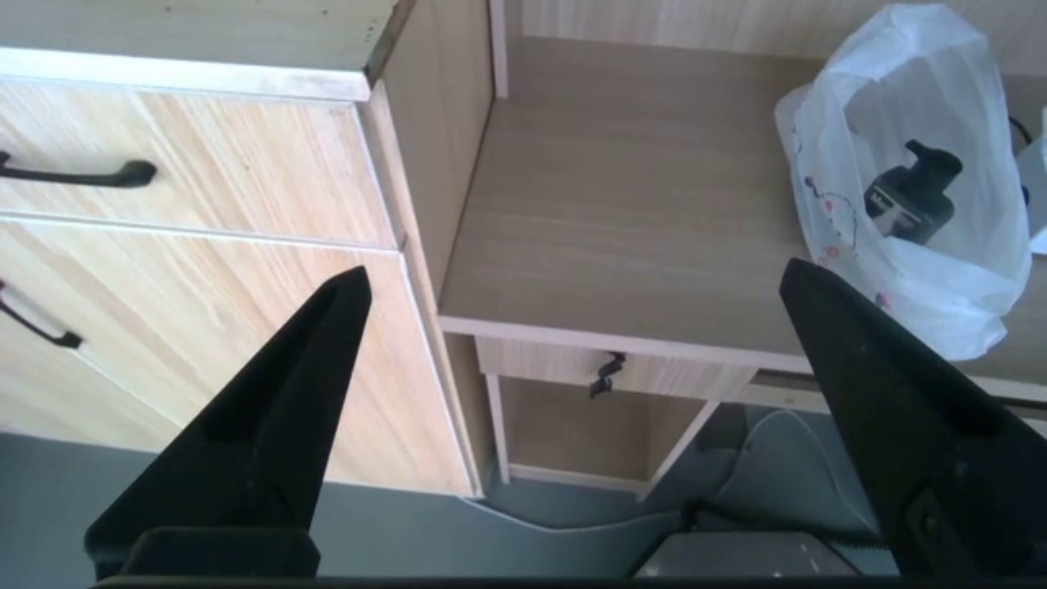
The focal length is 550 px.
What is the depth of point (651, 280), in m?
0.537
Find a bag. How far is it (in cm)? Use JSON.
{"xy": [907, 87], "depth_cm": 60.1}
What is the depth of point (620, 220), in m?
0.580
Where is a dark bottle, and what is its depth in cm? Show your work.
Position in the image: (910, 210)
Edge pixels: (891, 170), (948, 220)
Apparent span = √((948 − 891)² + (220 − 170)²) = 76 px
Real span ≈ 6.1 cm
Depth = focal length × real span ÷ apparent span = 550 × 6.1 ÷ 76 = 44.1 cm
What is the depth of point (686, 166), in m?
0.628
